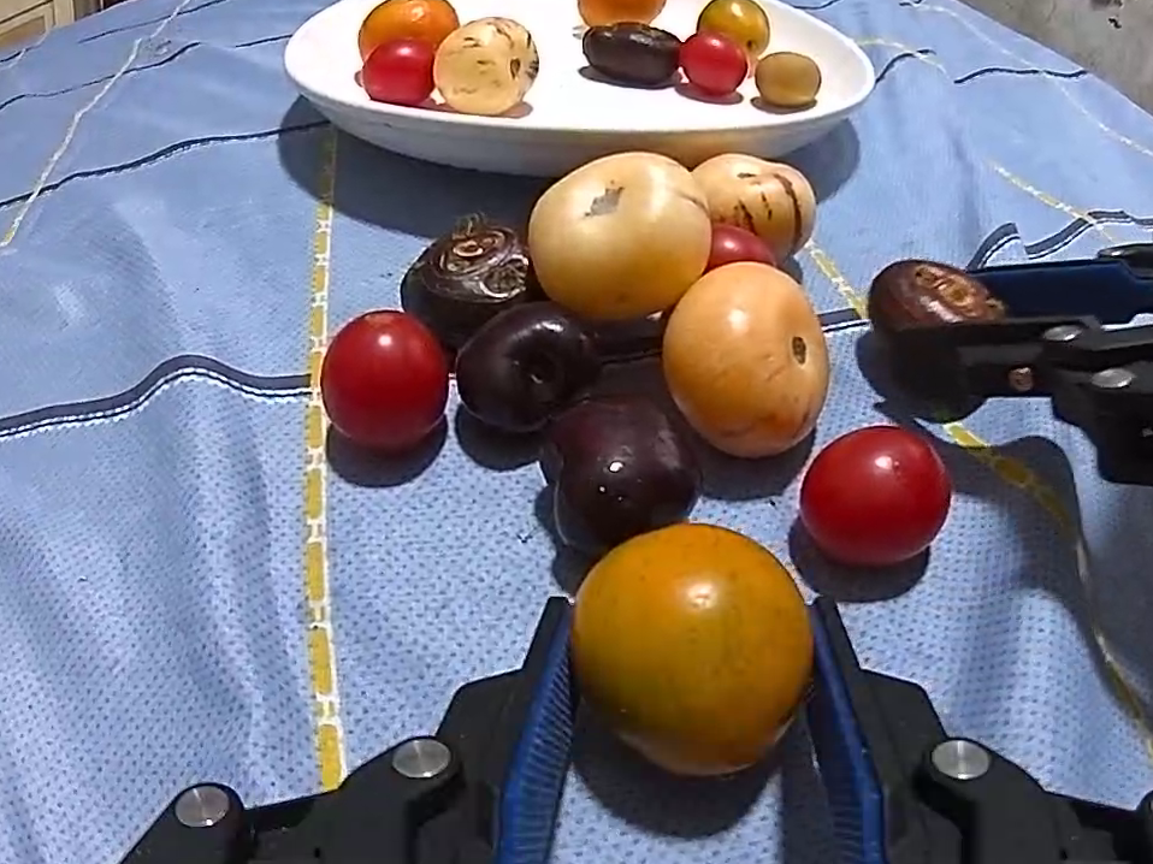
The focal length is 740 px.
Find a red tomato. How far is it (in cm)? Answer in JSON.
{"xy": [875, 499], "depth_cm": 13.9}
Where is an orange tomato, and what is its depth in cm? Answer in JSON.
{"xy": [687, 620], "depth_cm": 9.8}
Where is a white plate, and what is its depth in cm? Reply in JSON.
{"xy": [593, 130], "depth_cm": 20.1}
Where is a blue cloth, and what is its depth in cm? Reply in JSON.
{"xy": [59, 560], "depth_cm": 12.2}
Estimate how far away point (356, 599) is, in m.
0.13
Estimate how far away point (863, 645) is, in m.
0.14
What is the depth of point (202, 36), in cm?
36.7
